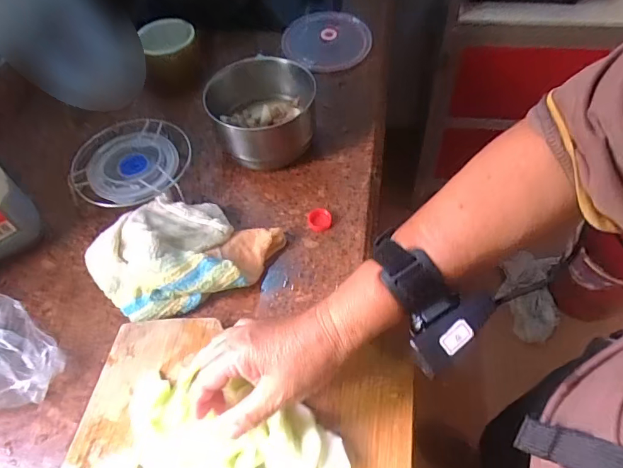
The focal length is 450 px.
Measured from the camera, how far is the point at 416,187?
136.0 centimetres

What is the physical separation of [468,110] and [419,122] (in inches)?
5.09

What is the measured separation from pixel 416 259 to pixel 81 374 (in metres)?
0.360

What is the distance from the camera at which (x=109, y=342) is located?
18.57 inches

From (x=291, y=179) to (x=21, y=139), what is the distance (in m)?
0.421

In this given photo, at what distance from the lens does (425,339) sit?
31.8 centimetres

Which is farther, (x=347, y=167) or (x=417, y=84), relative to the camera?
(x=417, y=84)

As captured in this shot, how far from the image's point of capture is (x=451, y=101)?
3.666 feet

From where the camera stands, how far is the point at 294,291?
497mm

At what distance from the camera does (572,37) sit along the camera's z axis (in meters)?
0.938

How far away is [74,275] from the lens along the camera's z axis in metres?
0.519

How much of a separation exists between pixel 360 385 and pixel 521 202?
212 mm

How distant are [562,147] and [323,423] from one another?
11.15 inches

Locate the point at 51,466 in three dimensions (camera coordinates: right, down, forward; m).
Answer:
(-0.234, 0.209, 0.402)

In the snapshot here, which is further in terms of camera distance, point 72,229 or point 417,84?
point 417,84

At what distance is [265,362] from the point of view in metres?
0.321

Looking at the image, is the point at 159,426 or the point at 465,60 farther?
the point at 465,60

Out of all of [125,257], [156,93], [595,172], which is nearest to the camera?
[595,172]

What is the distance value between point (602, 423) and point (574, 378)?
0.340 feet

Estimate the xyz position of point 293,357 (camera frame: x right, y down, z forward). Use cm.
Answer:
(-1.3, 8.8, 31.9)

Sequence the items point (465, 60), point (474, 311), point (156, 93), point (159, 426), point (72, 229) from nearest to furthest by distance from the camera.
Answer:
point (474, 311) < point (159, 426) < point (72, 229) < point (156, 93) < point (465, 60)

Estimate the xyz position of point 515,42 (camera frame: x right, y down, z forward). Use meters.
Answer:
(0.435, -0.407, 0.949)

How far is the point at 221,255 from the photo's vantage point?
0.487m
